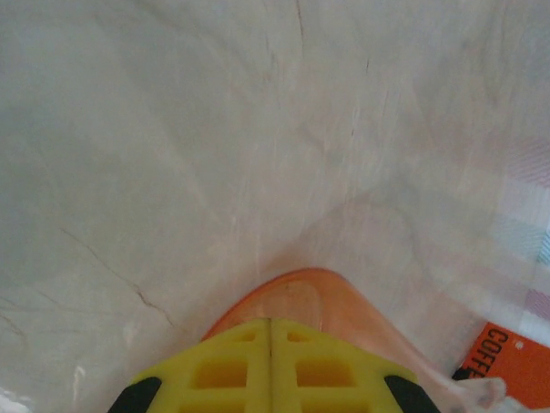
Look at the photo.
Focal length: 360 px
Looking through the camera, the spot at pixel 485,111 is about 0.249 meters away.
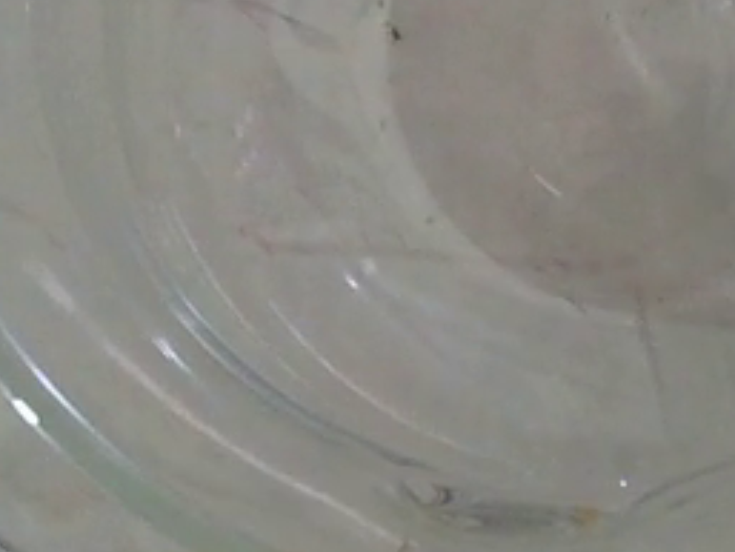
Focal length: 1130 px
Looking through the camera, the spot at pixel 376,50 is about 0.155 meters away.
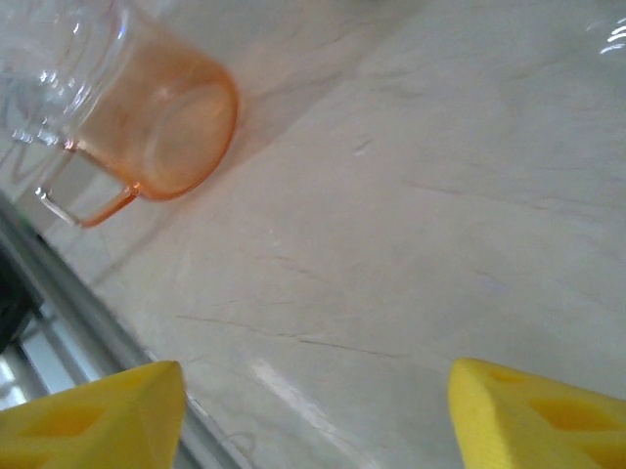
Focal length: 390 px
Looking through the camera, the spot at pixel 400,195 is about 0.186 meters away.
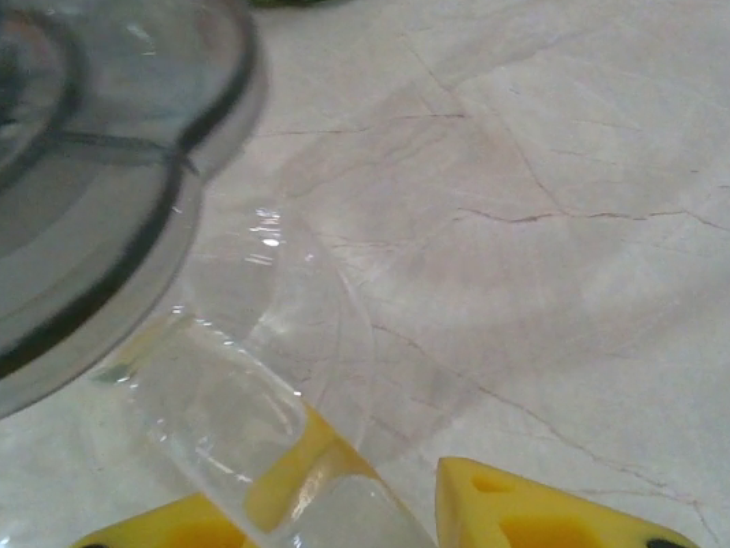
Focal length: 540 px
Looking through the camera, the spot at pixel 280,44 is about 0.245 meters away.
